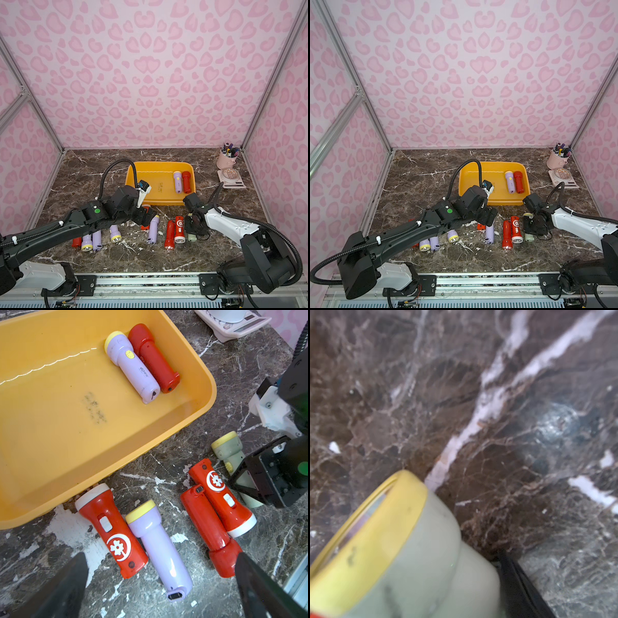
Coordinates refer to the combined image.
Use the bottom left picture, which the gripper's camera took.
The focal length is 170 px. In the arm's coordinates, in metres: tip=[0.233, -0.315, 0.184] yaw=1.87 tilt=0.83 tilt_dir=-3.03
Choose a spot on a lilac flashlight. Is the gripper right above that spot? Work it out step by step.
Lilac flashlight: pixel (160, 550)
Where the gripper would land: (141, 541)
Error right in the image ~ 0.025 m
Error up in the image ~ -0.010 m
Image right, in the arm's axes = (cos(yaw), sin(yaw)) = (cos(1.87), sin(1.87)) = (-0.295, 0.956)
Image up, in the arm's axes = (-sin(yaw), cos(yaw)) = (-0.956, -0.295)
Move = error right * image right + error up * image up = 0.025 * (-0.295, 0.956) + (-0.010) * (-0.956, -0.295) = (0.002, 0.027) m
Goal = tip + move = (0.233, -0.315) + (0.002, 0.027) = (0.235, -0.288) m
Length of the move = sqrt(0.002**2 + 0.027**2) = 0.027 m
Lined up (within 0.02 m)? 0.027 >= 0.02, so no
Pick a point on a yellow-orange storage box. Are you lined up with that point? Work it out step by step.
Yellow-orange storage box: pixel (210, 389)
Where the gripper would land: (141, 541)
Error right in the image ~ 0.097 m
Error up in the image ~ 0.207 m
Image right, in the arm's axes = (cos(yaw), sin(yaw)) = (cos(1.87), sin(1.87)) = (-0.295, 0.956)
Image up, in the arm's axes = (-sin(yaw), cos(yaw)) = (-0.956, -0.295)
Move = error right * image right + error up * image up = 0.097 * (-0.295, 0.956) + 0.207 * (-0.956, -0.295) = (-0.227, 0.032) m
Goal = tip + move = (0.233, -0.315) + (-0.227, 0.032) = (0.006, -0.283) m
Length of the move = sqrt((-0.227)**2 + 0.032**2) = 0.229 m
Lined up (within 0.02 m)? 0.229 >= 0.02, so no
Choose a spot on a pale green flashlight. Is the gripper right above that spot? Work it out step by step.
Pale green flashlight: pixel (228, 449)
Where the gripper would land: (141, 541)
Error right in the image ~ 0.140 m
Error up in the image ~ 0.133 m
Image right, in the arm's axes = (cos(yaw), sin(yaw)) = (cos(1.87), sin(1.87)) = (-0.295, 0.956)
Image up, in the arm's axes = (-sin(yaw), cos(yaw)) = (-0.956, -0.295)
Move = error right * image right + error up * image up = 0.140 * (-0.295, 0.956) + 0.133 * (-0.956, -0.295) = (-0.168, 0.095) m
Goal = tip + move = (0.233, -0.315) + (-0.168, 0.095) = (0.065, -0.220) m
Length of the move = sqrt((-0.168)**2 + 0.095**2) = 0.193 m
Lined up (within 0.02 m)? 0.193 >= 0.02, so no
